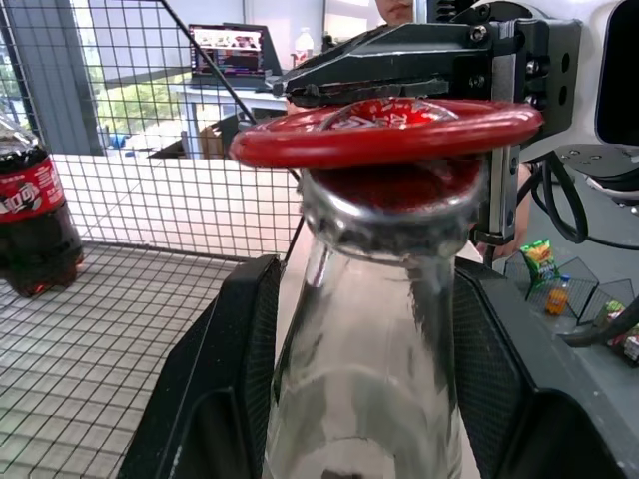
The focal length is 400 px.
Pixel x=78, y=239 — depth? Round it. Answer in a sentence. The range from the camera to pixel x=78, y=239 is 32 centimetres.
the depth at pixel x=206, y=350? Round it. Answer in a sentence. Measured from the camera, pixel x=206, y=350 is 7 centimetres away.
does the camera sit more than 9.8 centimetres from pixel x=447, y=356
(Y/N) N
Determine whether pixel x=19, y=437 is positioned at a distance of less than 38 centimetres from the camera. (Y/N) Y
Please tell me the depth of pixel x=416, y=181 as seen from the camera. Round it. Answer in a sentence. Along the camera's viewing axis, pixel x=416, y=181 is 7 centimetres out.
